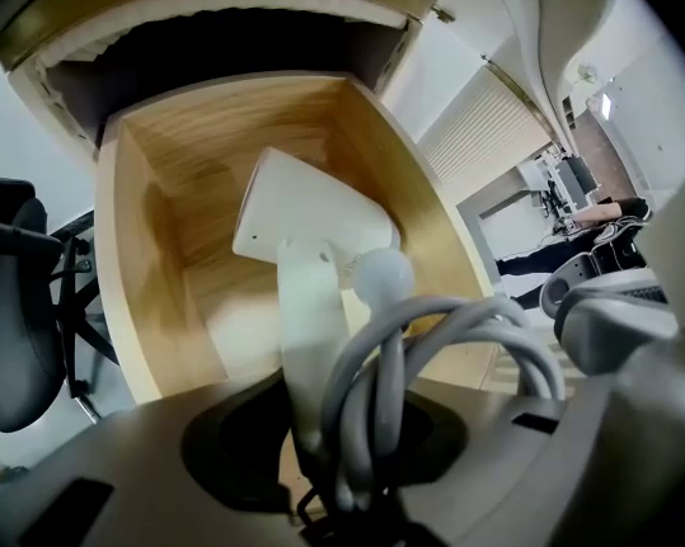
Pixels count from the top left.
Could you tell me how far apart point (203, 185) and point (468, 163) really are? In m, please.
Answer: About 0.678 meters, straight-line.
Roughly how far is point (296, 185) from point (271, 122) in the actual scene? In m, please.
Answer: Roughly 0.120 meters.
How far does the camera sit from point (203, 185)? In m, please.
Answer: About 0.159 meters from the camera.
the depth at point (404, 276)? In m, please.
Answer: Looks like 0.079 meters.
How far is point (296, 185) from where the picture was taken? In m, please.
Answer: About 0.098 meters.
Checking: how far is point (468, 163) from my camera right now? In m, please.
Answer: Roughly 0.497 meters from the viewpoint.
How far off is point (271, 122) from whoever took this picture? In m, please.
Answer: 0.150 meters or so.
